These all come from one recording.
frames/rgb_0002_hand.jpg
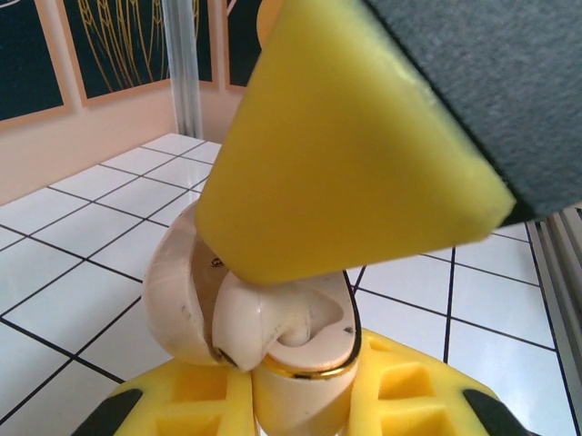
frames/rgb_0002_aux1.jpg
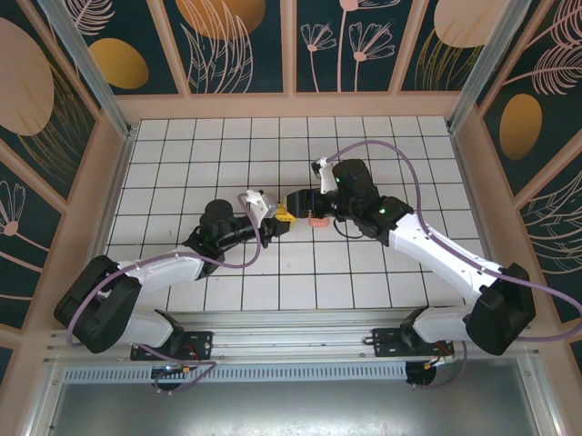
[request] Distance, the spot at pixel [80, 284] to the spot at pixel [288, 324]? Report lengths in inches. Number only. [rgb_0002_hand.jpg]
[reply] 16
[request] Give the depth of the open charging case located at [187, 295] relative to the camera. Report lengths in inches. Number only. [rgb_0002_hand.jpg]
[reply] 2
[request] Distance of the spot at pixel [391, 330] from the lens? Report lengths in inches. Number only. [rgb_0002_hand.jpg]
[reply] 14
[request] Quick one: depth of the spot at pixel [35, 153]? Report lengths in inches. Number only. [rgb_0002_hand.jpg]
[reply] 21
